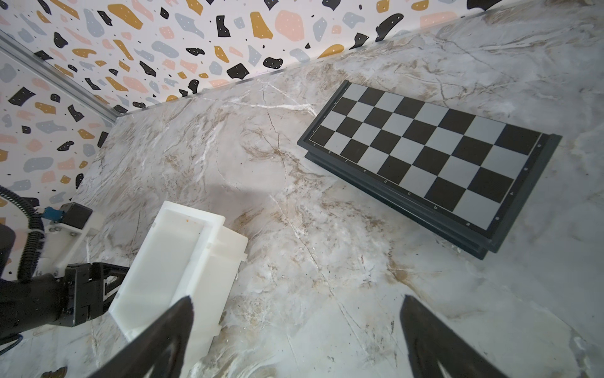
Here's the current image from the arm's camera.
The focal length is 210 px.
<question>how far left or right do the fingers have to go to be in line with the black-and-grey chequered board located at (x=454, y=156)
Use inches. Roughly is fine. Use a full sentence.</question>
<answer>Lining my fingers up with the black-and-grey chequered board located at (x=454, y=156) takes a sideways move of 7 in right.</answer>
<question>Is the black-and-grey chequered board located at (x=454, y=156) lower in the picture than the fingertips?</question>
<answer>No.</answer>
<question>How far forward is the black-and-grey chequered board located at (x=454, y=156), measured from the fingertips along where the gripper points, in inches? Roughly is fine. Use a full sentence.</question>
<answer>Along the tool axis, the black-and-grey chequered board located at (x=454, y=156) sits beyond the tool tip by 6 in.</answer>
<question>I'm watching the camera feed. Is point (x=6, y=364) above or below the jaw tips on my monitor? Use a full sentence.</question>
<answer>In the picture, point (x=6, y=364) is below the jaw tips.</answer>
